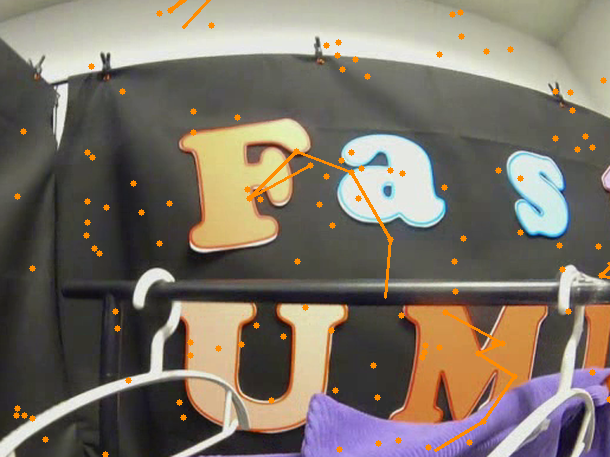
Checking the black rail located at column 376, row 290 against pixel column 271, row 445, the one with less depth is the black rail located at column 376, row 290.
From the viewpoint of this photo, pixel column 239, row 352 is 68.9 centimeters away.
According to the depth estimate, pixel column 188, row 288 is 25.8 centimeters from the camera.
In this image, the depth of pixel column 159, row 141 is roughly 82.2 centimeters.
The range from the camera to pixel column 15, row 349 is 49.1 centimeters.
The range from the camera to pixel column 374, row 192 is 79.0 centimeters.
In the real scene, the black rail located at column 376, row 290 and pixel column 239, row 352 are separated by 53.5 centimeters, point to point.
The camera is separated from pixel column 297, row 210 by 77.5 centimeters.
